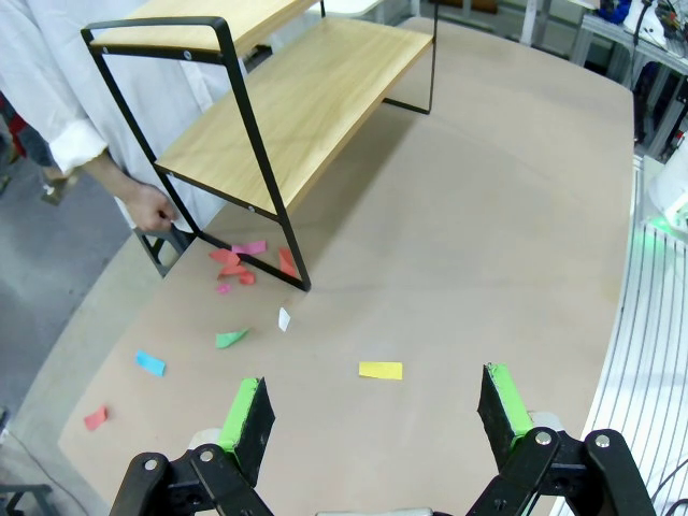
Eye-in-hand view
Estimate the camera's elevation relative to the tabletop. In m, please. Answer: About 0.450 m.
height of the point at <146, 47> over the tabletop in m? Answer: About 0.337 m.
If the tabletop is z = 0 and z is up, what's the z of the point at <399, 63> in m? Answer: About 0.164 m.
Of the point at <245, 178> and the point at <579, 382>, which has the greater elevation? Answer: The point at <245, 178>.
